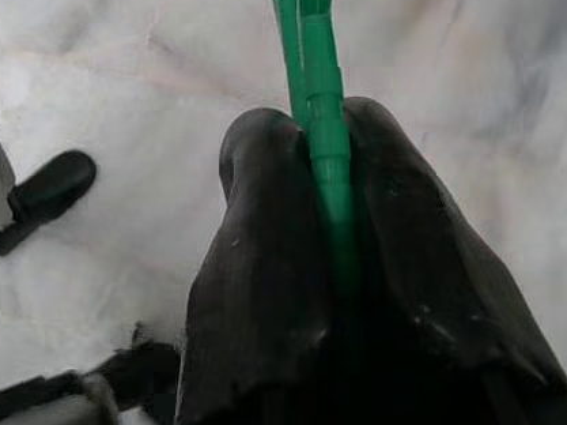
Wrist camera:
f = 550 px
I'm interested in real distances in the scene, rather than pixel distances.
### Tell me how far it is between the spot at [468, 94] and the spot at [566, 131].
Somewhere around 6 in.

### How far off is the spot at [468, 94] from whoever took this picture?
Estimated at 31 in.

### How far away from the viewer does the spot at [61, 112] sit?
The spot at [61, 112] sits about 29 in away.

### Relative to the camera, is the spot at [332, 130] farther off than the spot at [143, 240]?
nope

